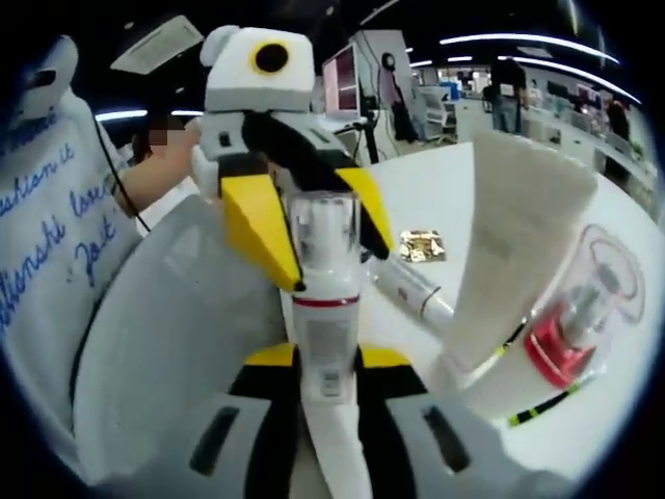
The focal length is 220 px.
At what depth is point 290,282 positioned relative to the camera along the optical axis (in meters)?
0.069

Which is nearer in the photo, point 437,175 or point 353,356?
point 353,356

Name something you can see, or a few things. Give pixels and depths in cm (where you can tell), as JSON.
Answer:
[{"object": "white bottle", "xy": [326, 322], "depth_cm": 9.0}, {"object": "white tube", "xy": [414, 291], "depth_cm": 20.4}, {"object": "small red-based bottle", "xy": [570, 327]}, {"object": "gold sachet", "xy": [421, 247], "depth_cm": 28.5}]

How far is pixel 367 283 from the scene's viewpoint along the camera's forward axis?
26.2 centimetres

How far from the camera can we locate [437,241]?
0.933 ft

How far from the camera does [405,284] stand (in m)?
0.214

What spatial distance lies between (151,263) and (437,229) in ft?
1.243

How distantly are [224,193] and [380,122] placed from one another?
2.110 metres

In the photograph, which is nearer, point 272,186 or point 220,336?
point 272,186

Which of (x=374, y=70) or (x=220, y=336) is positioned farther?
(x=374, y=70)

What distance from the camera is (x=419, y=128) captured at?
286.3 centimetres

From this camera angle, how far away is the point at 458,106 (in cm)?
200.9

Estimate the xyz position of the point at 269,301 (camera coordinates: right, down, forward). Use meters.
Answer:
(-0.082, 0.073, 0.281)

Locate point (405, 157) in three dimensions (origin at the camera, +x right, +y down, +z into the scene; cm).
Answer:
(22.5, -27.2, 58.9)

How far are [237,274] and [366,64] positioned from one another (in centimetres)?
462.0

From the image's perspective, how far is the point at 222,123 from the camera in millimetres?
108

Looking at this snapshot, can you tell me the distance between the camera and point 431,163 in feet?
1.692

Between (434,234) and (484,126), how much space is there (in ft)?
8.565
